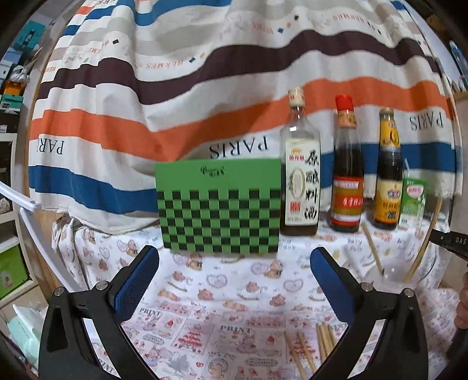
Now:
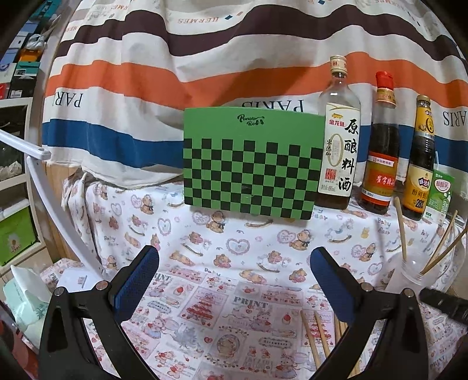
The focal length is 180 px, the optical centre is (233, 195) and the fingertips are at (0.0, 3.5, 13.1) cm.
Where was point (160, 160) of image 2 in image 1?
[139, 207]
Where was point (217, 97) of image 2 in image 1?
[185, 144]
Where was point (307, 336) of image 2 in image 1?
[291, 353]
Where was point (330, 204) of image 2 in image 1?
[299, 233]
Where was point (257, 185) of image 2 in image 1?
[225, 228]
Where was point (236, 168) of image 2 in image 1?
[204, 215]
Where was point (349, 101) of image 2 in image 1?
[308, 134]
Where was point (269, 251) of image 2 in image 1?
[246, 282]
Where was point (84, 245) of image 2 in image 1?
[77, 285]
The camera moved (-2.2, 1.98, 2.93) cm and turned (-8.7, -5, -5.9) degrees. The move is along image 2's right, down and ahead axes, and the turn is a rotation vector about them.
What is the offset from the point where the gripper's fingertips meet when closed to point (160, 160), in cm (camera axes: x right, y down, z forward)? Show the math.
Same point in image 1: (139, 207)
Lens distortion: too large to triangulate
Depth ≈ 30.9 cm
Right of the camera ≈ -13.4 cm
Down from the camera ≈ -6.4 cm
From the fingertips = (right, down, depth) - fingertips = (-13.4, -6.4, 30.9) - (0.0, 3.5, 13.1) = (-13.4, -9.9, 17.8) cm
Between the fingers? no
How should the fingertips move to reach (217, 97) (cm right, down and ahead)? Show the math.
Same point in image 1: (185, 144)
Lens distortion: too large to triangulate
Depth ≈ 26.8 cm
Right of the camera ≈ -2.6 cm
Down from the camera ≈ -16.4 cm
From the fingertips = (right, down, depth) - fingertips = (-2.6, -16.4, 26.8) - (0.0, 3.5, 13.1) = (-2.6, -19.9, 13.7) cm
Between the fingers? no
